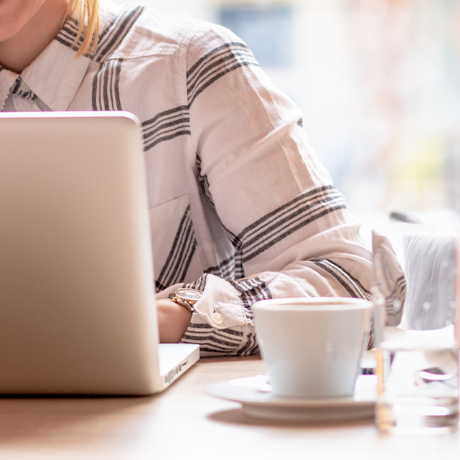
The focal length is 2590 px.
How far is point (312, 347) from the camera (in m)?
1.936
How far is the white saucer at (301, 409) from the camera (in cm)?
191.7
